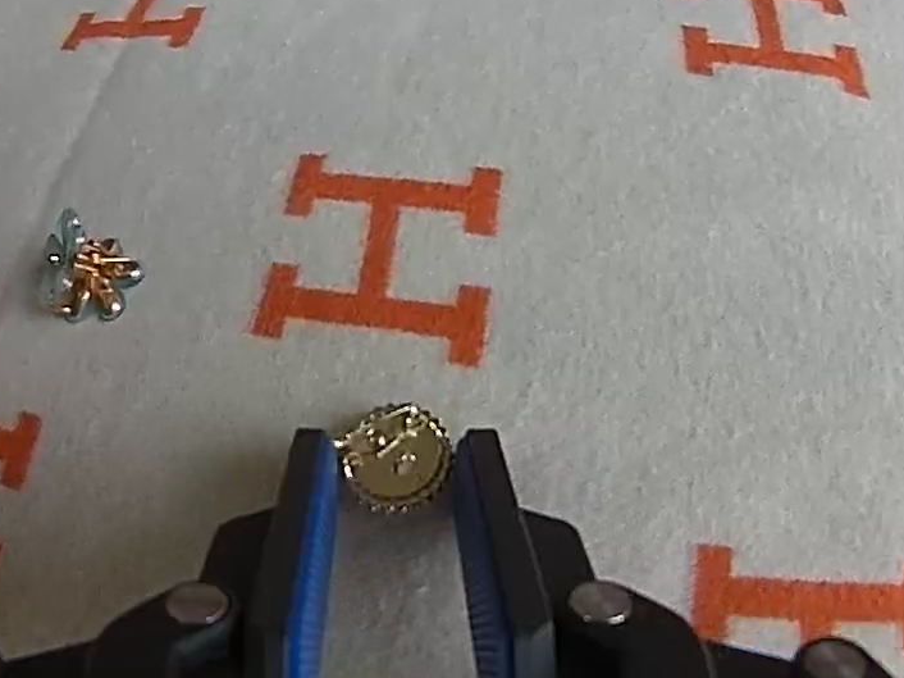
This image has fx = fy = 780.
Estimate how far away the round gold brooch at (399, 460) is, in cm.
13.4
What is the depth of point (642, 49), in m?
0.176
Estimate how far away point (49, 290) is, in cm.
16.8
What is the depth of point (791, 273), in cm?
14.0
